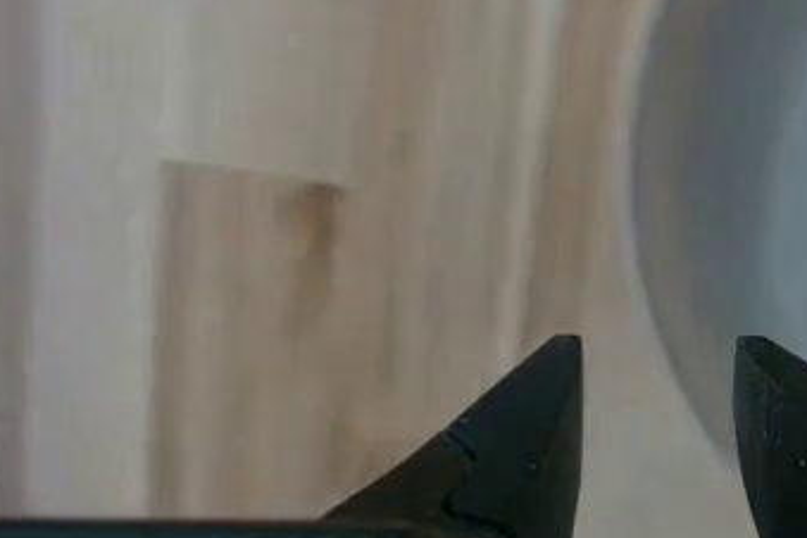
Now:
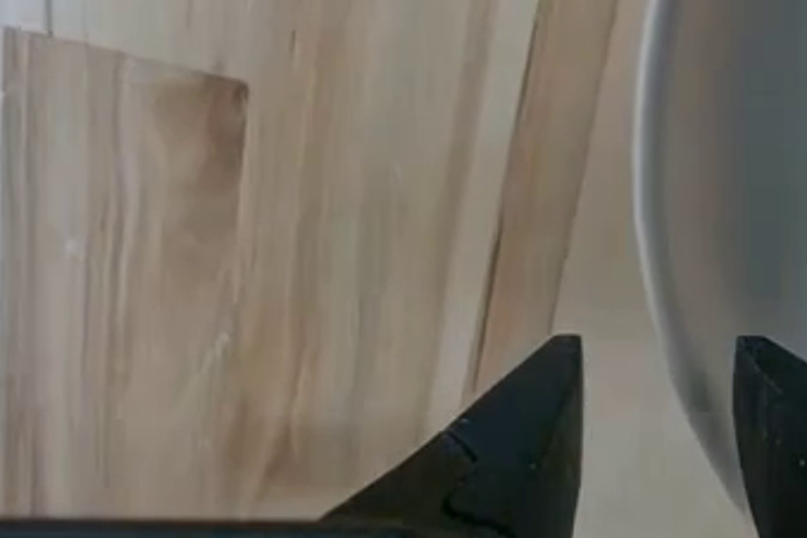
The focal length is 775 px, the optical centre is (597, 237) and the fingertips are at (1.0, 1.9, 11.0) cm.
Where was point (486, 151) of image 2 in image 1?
[518, 226]
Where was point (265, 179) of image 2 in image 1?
[358, 258]
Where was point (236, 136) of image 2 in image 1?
[335, 227]
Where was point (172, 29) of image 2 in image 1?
[285, 151]
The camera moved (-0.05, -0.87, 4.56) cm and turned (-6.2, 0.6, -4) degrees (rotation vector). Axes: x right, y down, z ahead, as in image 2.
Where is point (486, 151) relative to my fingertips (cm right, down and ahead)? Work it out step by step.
Match in image 1: (518, 226)
Lens distortion: small
With the camera's turn undone = (518, 226) rotated by (6.2, -0.6, 4) degrees = (513, 136)
Parallax in x = 513 − 486 = 27 px
Pixels from centre = 513 − 597 = -84 px
Depth = (focal length × move right − pixels from centre × move ahead) / parallax = (775 × (-0.05) − (-84) × 4.56) / 27 = (-38.75 − (-383.04)) / 27 = 344.29 / 27 = 12.8 cm
Right of the camera = (x − centre x) × depth / focal length = (486 − 597) × 12.8 / 775 = -1.8 cm
Down from the camera = (y − centre y) × depth / focal length = (151 − 237) × 12.8 / 775 = -1.4 cm
Offset = (right, down, depth) − fingertips = (-1.8, -1.4, 12.8) − (1.0, 1.9, 11.0) = (-2.8, -3.3, 1.8) cm
Is that point where the fingertips would close? no
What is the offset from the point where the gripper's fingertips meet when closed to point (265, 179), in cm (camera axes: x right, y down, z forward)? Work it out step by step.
Match in image 1: (358, 258)
Lens distortion: small
With the camera's turn undone = (358, 258) rotated by (6.2, -0.6, 4) degrees = (350, 157)
Parallax in x = 350 − 265 = 85 px
Pixels from centre = 350 − 597 = -247 px
Depth = (focal length × move right − pixels from centre × move ahead) / parallax = (775 × (-0.05) − (-247) × 4.56) / 85 = (-38.75 − (-1126.32)) / 85 = 1087.57 / 85 = 12.8 cm
Right of the camera = (x − centre x) × depth / focal length = (265 − 597) × 12.8 / 775 = -5.5 cm
Down from the camera = (y − centre y) × depth / focal length = (179 − 237) × 12.8 / 775 = -1.0 cm
Offset = (right, down, depth) − fingertips = (-5.5, -1.0, 12.8) − (1.0, 1.9, 11.0) = (-6.5, -2.9, 1.8) cm
Is that point where the fingertips would close? no
